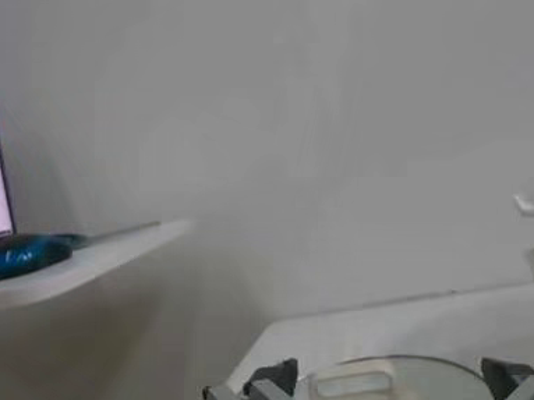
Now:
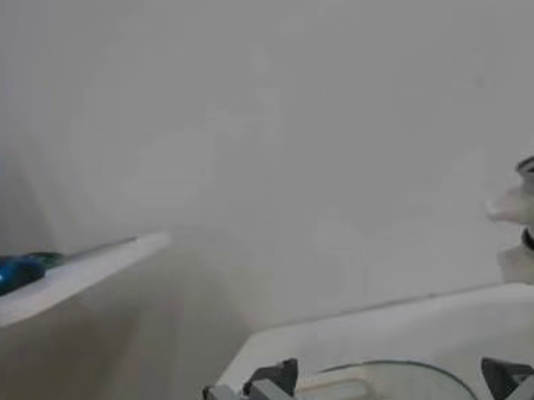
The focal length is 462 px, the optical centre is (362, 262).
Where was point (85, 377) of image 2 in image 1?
[104, 358]
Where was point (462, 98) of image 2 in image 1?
[492, 91]
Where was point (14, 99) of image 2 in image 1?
[45, 81]
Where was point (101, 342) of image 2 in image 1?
[121, 324]
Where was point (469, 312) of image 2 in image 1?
[490, 310]
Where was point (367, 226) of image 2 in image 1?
[389, 219]
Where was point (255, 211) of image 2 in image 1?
[278, 200]
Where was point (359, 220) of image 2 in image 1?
[381, 213]
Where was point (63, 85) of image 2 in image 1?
[93, 68]
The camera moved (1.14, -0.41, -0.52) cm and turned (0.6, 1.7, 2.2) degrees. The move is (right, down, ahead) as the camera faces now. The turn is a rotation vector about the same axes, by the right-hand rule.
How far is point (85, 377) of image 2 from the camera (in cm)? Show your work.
Same point in image 1: (104, 358)
Lens distortion: small
With the camera's turn undone = (104, 358) rotated by (-0.6, -1.7, -2.2) degrees = (89, 375)
Shift in x = 89 - 85 = 4 px, too small to triangulate
Depth ~ 88.8 cm
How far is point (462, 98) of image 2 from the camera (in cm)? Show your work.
Same point in image 1: (492, 91)
Lens distortion: small
With the camera's turn undone = (492, 91) rotated by (-0.6, -1.7, -2.2) degrees = (470, 93)
Shift in x = 470 - 462 = 8 px, too small to triangulate
Depth ~ 69.7 cm
